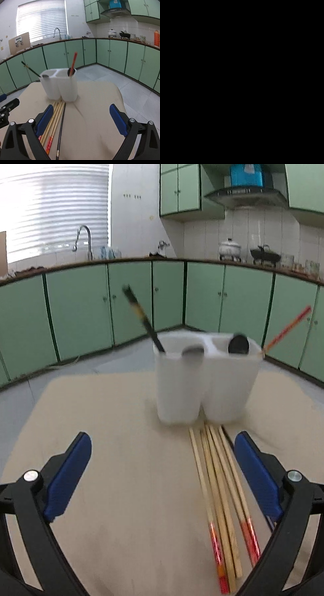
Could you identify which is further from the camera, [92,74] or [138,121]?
[92,74]

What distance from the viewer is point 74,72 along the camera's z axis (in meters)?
0.277

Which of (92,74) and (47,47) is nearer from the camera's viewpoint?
(47,47)

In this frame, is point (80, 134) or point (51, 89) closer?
point (80, 134)

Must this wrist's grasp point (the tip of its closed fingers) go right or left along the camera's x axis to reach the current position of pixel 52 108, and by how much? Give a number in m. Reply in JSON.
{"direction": "left", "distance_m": 0.045}

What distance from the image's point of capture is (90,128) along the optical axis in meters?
0.193

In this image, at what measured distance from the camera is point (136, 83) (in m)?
1.163

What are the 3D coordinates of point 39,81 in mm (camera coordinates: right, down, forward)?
(-923, 28, 1524)

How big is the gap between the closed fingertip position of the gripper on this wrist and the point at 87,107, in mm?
159

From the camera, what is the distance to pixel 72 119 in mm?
231

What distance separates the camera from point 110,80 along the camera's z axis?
134.6 centimetres

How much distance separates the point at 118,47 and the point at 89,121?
61.72 inches

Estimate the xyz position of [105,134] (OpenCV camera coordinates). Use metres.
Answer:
(0.075, 0.157, 0.168)

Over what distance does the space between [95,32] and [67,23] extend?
1.069 meters

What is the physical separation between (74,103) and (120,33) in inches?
68.87

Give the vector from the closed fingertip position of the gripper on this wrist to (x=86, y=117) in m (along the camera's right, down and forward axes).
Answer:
(0.019, 0.083, 0.103)

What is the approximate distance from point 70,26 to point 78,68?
1.309m

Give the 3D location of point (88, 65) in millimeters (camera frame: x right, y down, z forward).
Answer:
(235, -397, 2058)

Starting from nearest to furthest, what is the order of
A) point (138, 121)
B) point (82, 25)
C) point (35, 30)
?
point (138, 121), point (35, 30), point (82, 25)

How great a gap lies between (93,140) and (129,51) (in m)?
1.491

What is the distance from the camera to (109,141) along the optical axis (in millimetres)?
146

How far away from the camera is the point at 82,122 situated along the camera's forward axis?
0.217 meters

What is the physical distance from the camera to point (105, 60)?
5.852 feet

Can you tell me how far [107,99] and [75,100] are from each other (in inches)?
5.37

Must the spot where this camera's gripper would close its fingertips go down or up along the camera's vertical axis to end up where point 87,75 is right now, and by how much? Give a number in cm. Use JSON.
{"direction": "up", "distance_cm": 12.9}

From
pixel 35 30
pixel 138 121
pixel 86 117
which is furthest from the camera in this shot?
pixel 35 30

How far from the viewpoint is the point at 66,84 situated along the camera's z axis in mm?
252
